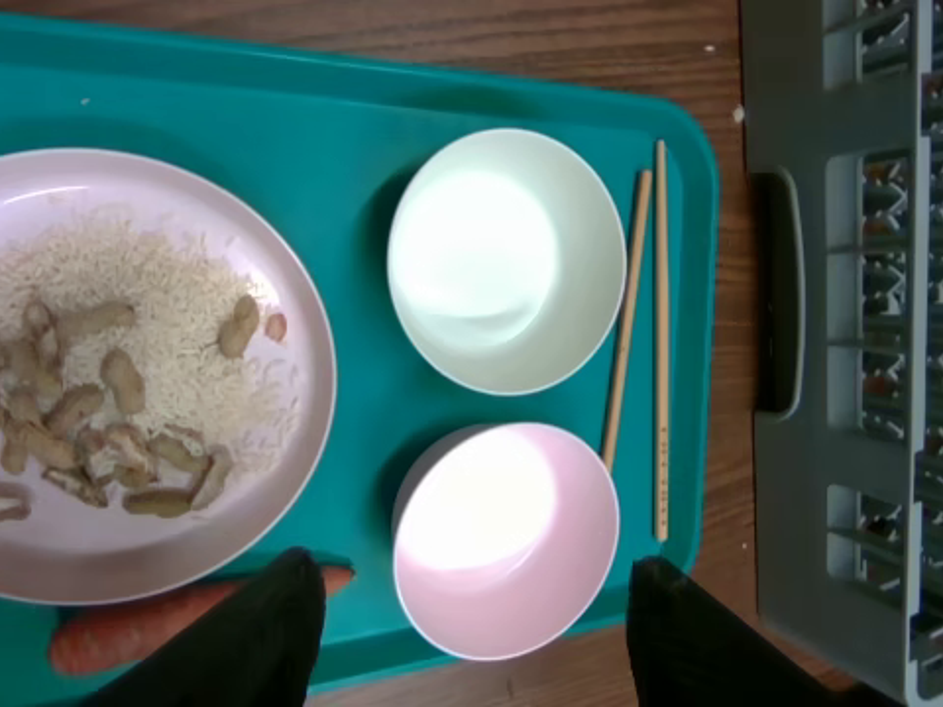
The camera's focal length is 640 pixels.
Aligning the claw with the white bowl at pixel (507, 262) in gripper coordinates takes 1.6 centimeters to the right and 3.2 centimeters down.
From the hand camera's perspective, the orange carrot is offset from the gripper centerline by 15.1 centimeters down.
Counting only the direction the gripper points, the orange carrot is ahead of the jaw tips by 11.5 centimeters.
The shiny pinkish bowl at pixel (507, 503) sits 26.3 centimeters from the gripper's fingertips.
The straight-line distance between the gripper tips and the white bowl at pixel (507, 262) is 25.5 centimeters.
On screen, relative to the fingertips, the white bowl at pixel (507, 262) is higher.
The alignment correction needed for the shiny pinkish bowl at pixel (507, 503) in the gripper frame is 1.7 centimeters to the right and 15.7 centimeters down.
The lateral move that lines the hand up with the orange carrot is 15.3 centimeters to the left.
